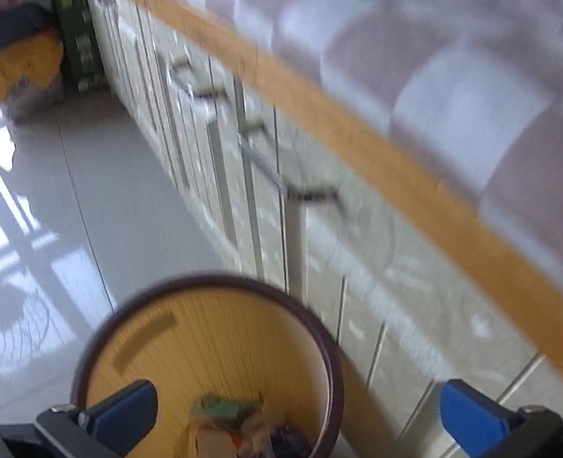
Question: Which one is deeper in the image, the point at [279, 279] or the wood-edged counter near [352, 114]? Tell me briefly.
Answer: The farther one is the point at [279, 279].

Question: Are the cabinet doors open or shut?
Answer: The cabinet doors appear to be shut.

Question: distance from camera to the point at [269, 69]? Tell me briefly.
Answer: It's roughly 205 mm from the lens.

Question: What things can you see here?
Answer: Bin, rubbish, cabinets, metal handles, wood-edged counter, tiled floor, blue-padded gripper fingers

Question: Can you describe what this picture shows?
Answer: A round yellowish bin with a dark rim and some rubbish inside stands on a shiny tiled floor beside pale cabinets, with the gripper's two blue-padded fingers at the bottom edge.

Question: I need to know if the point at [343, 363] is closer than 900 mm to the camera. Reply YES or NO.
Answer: YES

